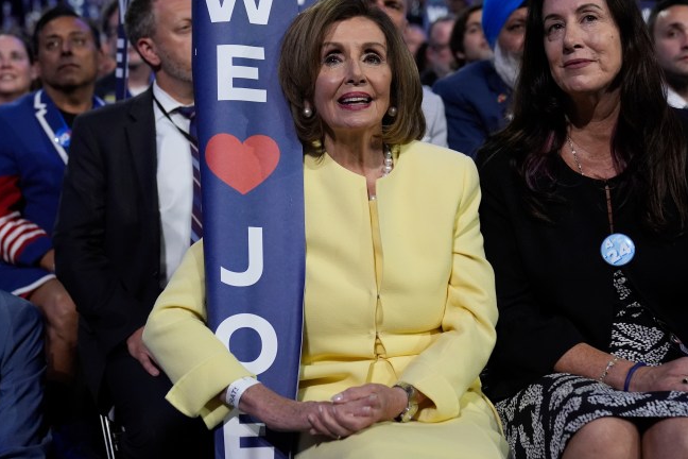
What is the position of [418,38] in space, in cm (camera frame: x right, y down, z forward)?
(56, -143, 872)

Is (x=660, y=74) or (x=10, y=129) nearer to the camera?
(x=660, y=74)

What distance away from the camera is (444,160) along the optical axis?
11.1 feet

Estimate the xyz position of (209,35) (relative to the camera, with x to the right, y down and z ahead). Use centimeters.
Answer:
(-37, -53, 316)

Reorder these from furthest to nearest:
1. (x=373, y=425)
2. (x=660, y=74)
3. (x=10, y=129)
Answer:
(x=10, y=129)
(x=660, y=74)
(x=373, y=425)

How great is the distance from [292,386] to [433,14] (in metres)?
9.80

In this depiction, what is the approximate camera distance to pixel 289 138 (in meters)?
3.24

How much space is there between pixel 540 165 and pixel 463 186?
357 millimetres

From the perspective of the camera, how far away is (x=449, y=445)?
2.95 metres

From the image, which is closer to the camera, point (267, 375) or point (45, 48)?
point (267, 375)

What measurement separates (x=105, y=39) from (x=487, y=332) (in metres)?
4.96

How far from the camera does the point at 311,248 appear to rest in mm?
3247

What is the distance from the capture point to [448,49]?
846 cm

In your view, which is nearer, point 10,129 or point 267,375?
point 267,375

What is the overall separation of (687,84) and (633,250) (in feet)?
8.38

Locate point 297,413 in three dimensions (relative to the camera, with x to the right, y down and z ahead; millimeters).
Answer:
(-117, 466, 2960)

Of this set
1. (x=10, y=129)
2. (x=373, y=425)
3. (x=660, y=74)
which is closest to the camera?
(x=373, y=425)

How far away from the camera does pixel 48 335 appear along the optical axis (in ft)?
14.8

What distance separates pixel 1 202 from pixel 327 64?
219 centimetres

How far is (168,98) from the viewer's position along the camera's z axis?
4.16 metres

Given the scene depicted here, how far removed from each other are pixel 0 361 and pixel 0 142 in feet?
4.59

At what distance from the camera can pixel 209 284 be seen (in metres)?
3.10

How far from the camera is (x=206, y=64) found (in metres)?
3.15
